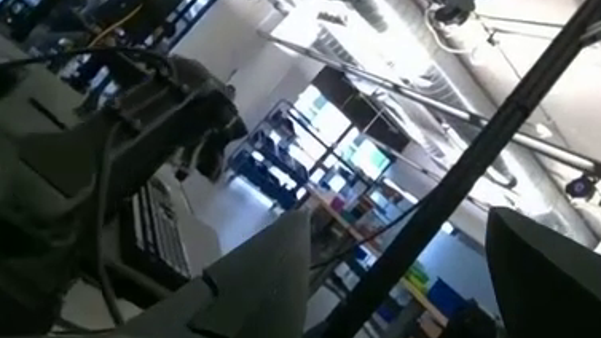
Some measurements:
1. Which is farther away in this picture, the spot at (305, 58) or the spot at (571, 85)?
the spot at (305, 58)
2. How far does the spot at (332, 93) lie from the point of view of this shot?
5.41 metres
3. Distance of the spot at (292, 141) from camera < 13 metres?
yes
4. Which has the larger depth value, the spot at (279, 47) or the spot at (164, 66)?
the spot at (279, 47)
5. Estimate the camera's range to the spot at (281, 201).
5.34 metres
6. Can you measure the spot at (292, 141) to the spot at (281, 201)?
0.63 metres
